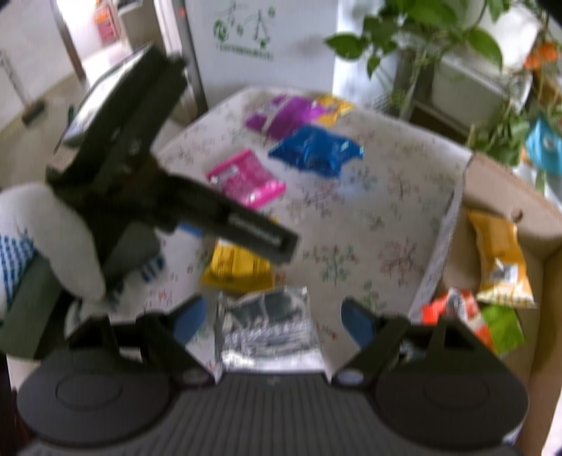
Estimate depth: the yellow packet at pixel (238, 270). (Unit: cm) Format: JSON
{"answer_cm": 23.6}
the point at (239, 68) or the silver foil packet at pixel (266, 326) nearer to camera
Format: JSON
{"answer": "silver foil packet at pixel (266, 326)"}
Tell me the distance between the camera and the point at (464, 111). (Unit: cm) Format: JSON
{"answer_cm": 44.2}
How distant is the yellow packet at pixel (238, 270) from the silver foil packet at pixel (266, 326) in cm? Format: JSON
{"answer_cm": 6.2}
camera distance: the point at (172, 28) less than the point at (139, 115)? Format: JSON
{"answer": false}
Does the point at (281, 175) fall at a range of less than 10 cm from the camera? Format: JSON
{"answer": false}
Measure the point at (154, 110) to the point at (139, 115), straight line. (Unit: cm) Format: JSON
{"answer_cm": 0.8}
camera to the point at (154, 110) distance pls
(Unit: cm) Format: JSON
{"answer_cm": 9.6}
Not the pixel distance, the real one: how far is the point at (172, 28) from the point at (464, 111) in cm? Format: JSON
{"answer_cm": 84.0}
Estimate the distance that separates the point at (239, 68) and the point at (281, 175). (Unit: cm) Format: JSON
{"answer_cm": 42.7}
